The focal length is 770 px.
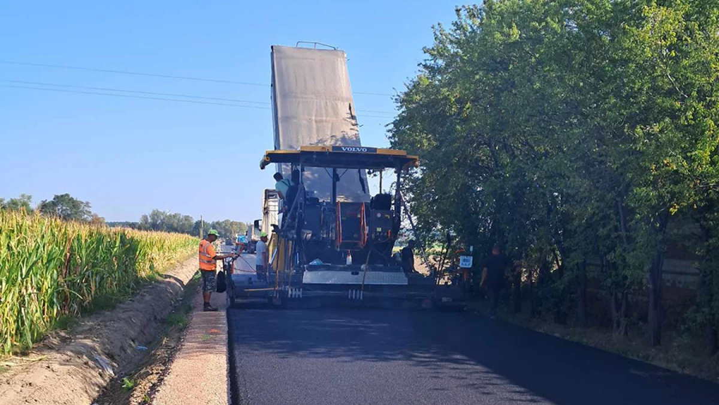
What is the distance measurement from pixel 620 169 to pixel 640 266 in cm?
139

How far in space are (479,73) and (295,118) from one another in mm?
7348

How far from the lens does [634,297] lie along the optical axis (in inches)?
525

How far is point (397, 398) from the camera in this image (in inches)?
285

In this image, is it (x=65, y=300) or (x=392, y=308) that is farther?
(x=392, y=308)

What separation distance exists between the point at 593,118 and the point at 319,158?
19.4ft

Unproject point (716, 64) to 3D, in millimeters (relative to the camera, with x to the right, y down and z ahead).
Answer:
(4300, -1661, 9242)

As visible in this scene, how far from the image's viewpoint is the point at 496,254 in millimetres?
16344

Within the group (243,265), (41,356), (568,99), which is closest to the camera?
(41,356)

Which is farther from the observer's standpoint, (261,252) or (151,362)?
(261,252)

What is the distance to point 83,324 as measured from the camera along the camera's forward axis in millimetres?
11711

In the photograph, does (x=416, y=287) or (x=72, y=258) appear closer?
(x=72, y=258)

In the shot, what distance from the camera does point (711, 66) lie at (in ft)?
30.5

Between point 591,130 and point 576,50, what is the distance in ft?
3.93

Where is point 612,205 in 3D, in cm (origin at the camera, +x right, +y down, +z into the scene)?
(384, 5, 1165)

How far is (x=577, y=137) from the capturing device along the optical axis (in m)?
11.2

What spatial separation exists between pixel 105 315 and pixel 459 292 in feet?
22.4

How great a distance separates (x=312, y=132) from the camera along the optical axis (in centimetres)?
2089

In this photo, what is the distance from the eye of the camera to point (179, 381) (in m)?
7.65

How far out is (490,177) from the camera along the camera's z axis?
640 inches

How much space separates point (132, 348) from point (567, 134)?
7.46 m

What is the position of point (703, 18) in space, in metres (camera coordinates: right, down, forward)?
(4.48, -2.39, 9.98)

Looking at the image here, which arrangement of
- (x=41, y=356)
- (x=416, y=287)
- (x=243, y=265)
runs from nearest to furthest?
(x=41, y=356)
(x=416, y=287)
(x=243, y=265)
